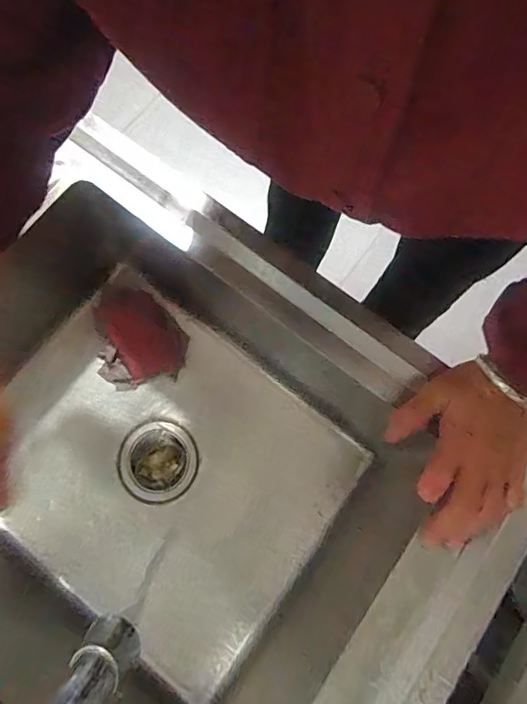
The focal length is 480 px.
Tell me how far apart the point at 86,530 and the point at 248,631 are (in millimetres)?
249

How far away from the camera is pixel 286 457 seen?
713mm

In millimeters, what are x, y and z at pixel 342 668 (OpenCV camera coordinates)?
(66, 270, 444)

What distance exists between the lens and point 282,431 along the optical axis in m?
0.72

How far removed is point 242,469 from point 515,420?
378 mm

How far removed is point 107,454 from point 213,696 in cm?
32.3

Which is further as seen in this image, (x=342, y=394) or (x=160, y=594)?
(x=342, y=394)

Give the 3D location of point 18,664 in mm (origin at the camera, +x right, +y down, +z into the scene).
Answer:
(-301, 380, 598)

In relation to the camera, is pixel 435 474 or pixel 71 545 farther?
pixel 71 545

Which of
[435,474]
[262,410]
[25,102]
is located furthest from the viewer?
[262,410]

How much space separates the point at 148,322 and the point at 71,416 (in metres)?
0.17

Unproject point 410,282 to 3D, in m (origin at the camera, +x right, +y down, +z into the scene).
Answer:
(0.252, -0.122, 0.845)

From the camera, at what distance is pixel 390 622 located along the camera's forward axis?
0.45m

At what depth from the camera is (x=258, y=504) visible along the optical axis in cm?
69.7

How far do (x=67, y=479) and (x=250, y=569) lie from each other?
28.0 centimetres

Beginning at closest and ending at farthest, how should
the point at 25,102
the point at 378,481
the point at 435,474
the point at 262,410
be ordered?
the point at 25,102
the point at 435,474
the point at 378,481
the point at 262,410

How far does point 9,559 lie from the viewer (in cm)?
62.9

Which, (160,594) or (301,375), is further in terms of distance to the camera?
(301,375)

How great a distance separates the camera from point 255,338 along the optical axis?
0.74 metres

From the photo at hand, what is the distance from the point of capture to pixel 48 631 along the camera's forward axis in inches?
24.56

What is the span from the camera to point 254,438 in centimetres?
71.9

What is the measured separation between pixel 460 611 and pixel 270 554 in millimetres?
285

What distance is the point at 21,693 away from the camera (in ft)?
1.92
